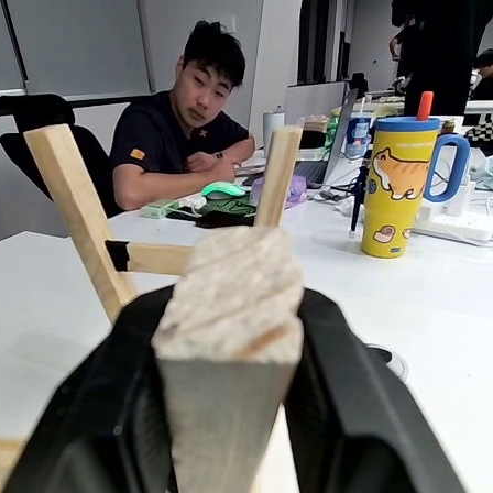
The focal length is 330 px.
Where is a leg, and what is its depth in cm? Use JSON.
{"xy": [230, 318], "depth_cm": 6.5}
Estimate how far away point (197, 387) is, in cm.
6.2
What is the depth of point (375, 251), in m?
0.561
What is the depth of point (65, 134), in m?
0.200
